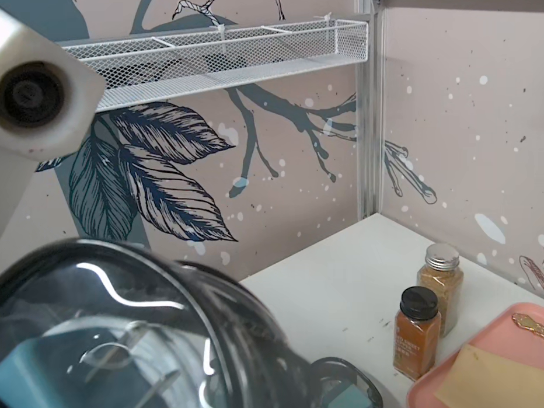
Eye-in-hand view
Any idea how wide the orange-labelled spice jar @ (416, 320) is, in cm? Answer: 5.2 centimeters or so.
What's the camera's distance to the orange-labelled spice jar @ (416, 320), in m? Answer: The camera is 0.451 meters from the orange-labelled spice jar @ (416, 320).
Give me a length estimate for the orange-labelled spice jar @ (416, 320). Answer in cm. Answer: Probably 11.0 centimeters.
